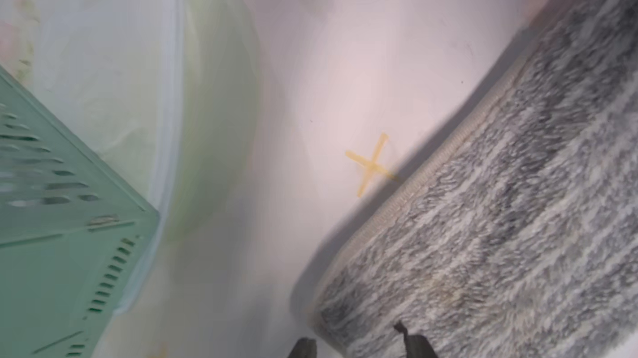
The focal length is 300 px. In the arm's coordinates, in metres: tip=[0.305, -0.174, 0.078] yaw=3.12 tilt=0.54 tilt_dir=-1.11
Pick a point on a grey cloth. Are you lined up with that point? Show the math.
Grey cloth: at (611, 176)
Going straight down, the gripper lands at: (395, 270)
Gap right in the image ~ 0.091 m
Gap up in the image ~ 0.045 m
Image right, in the arm's axes = (cos(yaw), sin(yaw)) = (cos(3.12), sin(3.12)) = (-1.000, 0.022)
Image up, in the arm's axes = (-sin(yaw), cos(yaw)) = (-0.022, -1.000)
Move = gap right * image right + gap up * image up = 0.091 * (-1.000, 0.022) + 0.045 * (-0.022, -1.000) = (-0.092, -0.043) m
Target = tip + move = (0.305, -0.174) + (-0.092, -0.043) = (0.213, -0.217) m
Distance to move = sqrt((-0.092)**2 + (-0.043)**2) = 0.102 m
Lined up (within 0.02 m)? 0.102 >= 0.02, so no
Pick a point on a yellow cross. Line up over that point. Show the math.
Yellow cross: at (372, 167)
Going straight down, the gripper lands at: (395, 270)
Gap right in the image ~ -0.012 m
Gap up in the image ~ 0.048 m
Image right, in the arm's axes = (cos(yaw), sin(yaw)) = (cos(3.12), sin(3.12)) = (-1.000, 0.022)
Image up, in the arm's axes = (-sin(yaw), cos(yaw)) = (-0.022, -1.000)
Move = gap right * image right + gap up * image up = -0.012 * (-1.000, 0.022) + 0.048 * (-0.022, -1.000) = (0.011, -0.048) m
Target = tip + move = (0.305, -0.174) + (0.011, -0.048) = (0.316, -0.222) m
Distance to move = sqrt(0.011**2 + (-0.048)**2) = 0.049 m
Lined up to begin with (within 0.02 m)? 0.049 >= 0.02, so no
